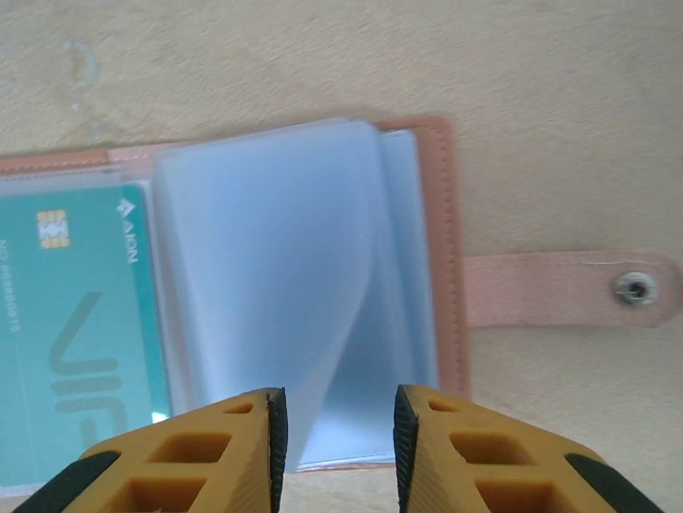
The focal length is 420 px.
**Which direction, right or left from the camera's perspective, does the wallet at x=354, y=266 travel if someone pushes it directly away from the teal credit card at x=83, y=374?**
right

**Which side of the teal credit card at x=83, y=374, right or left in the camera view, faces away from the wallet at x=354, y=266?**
left

